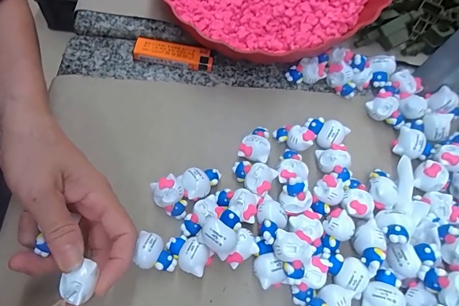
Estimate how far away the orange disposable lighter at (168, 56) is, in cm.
33.7
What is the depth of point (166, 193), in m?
0.256
